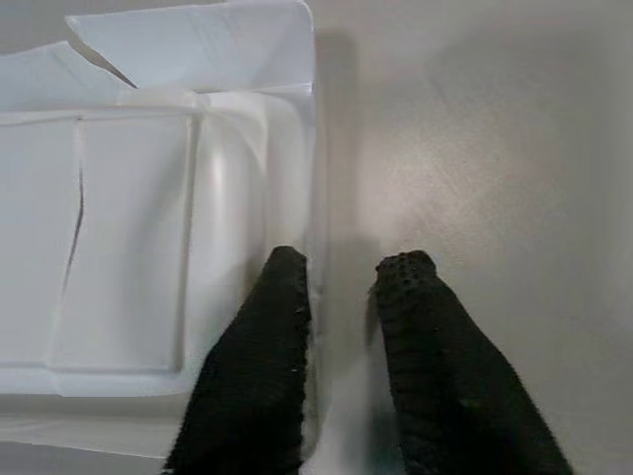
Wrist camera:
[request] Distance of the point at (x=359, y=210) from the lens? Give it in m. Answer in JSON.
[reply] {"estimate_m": 0.108}
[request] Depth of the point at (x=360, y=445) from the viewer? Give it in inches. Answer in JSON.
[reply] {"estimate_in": 3.6}
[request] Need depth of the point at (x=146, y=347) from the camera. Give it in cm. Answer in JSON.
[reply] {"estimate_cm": 8.4}
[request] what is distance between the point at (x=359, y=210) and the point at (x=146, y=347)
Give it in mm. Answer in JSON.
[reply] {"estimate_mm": 61}
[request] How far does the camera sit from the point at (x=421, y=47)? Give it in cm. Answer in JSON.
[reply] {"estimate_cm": 12.0}
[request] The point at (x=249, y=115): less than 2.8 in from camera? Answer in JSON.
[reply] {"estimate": false}
